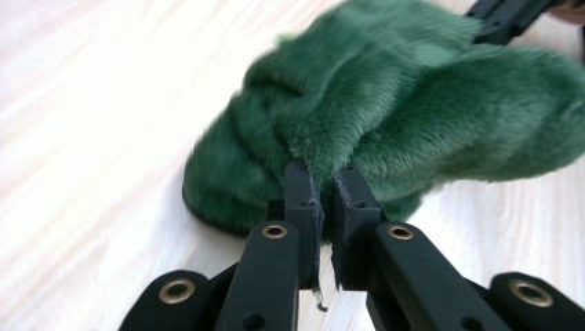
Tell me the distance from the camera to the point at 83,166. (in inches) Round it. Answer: 7
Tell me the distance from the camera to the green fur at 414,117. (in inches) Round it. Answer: 4
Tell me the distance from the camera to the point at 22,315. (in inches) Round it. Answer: 5
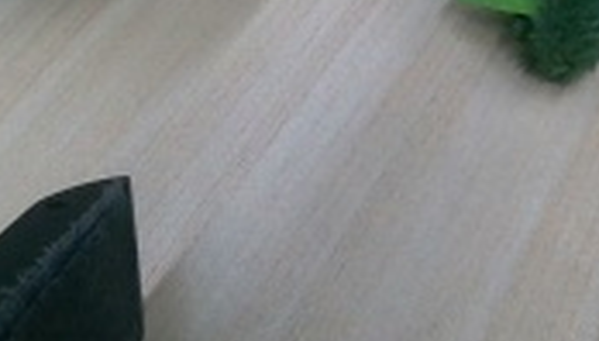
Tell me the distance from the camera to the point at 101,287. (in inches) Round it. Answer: 3
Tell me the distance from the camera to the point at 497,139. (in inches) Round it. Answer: 5
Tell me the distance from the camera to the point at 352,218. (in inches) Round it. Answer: 4
